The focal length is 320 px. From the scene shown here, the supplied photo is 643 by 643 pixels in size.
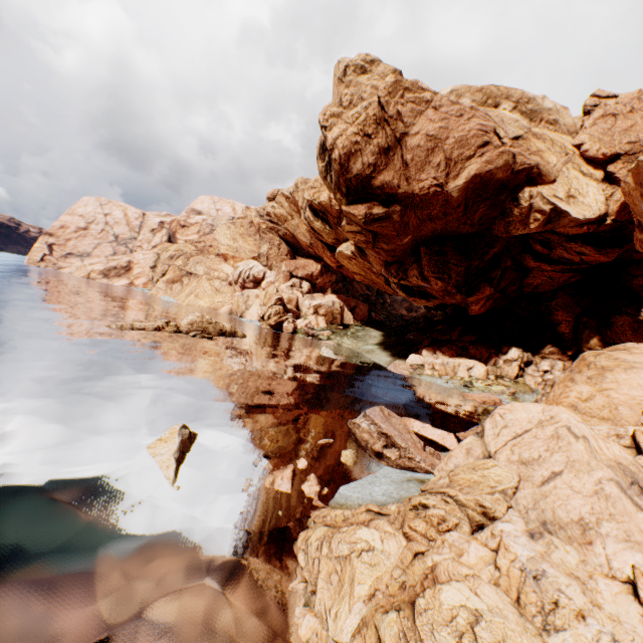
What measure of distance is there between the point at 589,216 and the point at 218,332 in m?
44.4

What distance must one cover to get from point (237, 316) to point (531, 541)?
6904cm

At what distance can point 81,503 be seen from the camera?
391 inches

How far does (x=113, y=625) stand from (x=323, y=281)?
71998 mm

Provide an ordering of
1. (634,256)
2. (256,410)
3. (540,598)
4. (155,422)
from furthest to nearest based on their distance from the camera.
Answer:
(634,256) → (256,410) → (155,422) → (540,598)

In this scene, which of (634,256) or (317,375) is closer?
(317,375)

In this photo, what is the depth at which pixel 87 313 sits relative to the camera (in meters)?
40.0

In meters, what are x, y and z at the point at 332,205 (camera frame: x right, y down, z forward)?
(1.87, -20.60, 57.06)

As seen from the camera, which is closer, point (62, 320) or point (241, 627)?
point (241, 627)

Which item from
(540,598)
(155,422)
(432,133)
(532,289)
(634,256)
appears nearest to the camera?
(540,598)

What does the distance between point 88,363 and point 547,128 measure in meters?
56.9

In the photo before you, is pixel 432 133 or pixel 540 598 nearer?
pixel 540 598

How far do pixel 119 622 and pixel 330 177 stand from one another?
1697 inches

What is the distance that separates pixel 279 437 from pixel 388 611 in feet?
37.5

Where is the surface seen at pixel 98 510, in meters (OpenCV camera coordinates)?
(-6.77, 5.76, 9.78)

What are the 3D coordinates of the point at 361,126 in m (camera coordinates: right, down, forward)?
(4.28, -21.06, 34.66)

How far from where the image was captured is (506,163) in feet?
104

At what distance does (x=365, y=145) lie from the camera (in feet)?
114

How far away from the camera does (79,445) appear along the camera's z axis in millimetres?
12844

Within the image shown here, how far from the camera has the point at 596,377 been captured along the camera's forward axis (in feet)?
36.2

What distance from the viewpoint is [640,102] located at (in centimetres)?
3528

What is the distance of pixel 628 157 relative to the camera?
3306cm

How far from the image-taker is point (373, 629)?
20.4 ft
